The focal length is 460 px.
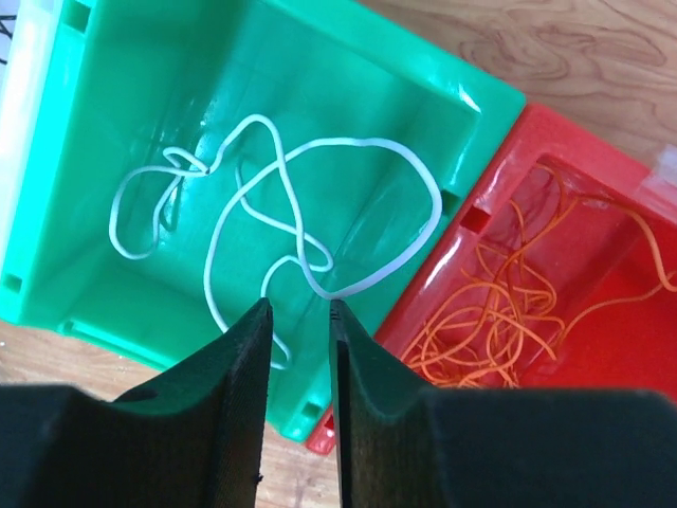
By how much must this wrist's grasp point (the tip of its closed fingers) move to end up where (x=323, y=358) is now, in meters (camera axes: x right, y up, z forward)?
(0.006, -0.019, 0.018)

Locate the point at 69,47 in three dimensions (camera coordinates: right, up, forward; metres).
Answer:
(-0.072, 0.055, 0.117)

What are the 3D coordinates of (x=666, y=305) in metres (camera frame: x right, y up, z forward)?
(0.131, -0.020, 0.186)

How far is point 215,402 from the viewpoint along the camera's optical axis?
2.71 inches

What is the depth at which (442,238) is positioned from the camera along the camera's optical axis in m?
0.14

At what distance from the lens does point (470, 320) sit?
221 millimetres

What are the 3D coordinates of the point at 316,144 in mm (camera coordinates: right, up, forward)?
(-10, 48, 199)

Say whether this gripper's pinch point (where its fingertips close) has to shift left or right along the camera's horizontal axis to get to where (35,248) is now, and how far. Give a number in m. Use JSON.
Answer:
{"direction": "left", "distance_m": 0.085}

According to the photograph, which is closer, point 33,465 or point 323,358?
point 33,465

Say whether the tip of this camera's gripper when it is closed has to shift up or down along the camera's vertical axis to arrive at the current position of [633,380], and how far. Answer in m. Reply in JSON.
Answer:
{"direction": "down", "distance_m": 0.032}

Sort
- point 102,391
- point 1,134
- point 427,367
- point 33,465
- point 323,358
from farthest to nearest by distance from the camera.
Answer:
1. point 102,391
2. point 427,367
3. point 323,358
4. point 1,134
5. point 33,465

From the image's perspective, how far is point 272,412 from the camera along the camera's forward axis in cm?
19.5

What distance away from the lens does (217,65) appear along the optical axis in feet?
0.62

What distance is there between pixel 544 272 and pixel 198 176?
0.558 feet

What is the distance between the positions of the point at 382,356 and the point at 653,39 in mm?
181

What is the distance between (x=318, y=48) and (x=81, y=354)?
0.696 feet

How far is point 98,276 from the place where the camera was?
20.3 cm

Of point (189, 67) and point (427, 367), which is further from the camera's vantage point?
point (427, 367)

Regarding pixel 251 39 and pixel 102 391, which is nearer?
pixel 251 39

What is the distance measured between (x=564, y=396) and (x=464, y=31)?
18.4 cm

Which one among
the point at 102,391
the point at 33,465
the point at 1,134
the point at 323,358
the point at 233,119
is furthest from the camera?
the point at 102,391

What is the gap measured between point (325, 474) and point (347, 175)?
195 millimetres

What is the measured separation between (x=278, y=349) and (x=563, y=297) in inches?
5.66

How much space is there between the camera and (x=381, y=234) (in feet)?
0.56

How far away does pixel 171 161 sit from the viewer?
0.659ft

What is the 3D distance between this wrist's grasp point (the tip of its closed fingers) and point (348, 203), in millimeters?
78

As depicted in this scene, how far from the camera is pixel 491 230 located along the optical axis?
0.21 m
